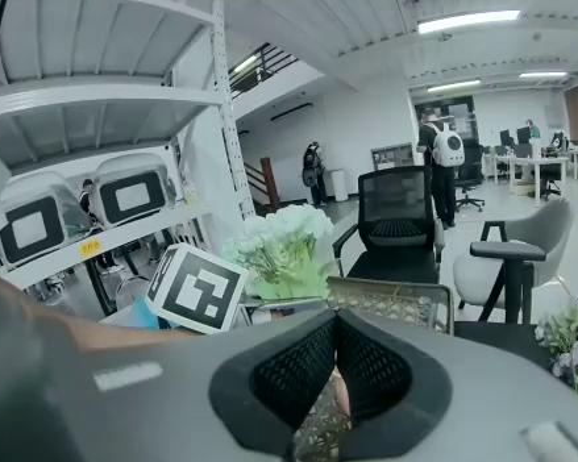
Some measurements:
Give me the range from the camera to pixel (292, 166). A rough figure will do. 494 centimeters.
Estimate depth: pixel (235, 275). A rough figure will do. 18 centimeters.
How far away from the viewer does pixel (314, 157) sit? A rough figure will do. 418 centimeters.
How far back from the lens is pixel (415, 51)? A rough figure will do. 217 centimeters.
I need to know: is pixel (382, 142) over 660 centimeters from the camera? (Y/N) N.
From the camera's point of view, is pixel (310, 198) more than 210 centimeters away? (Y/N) Y.
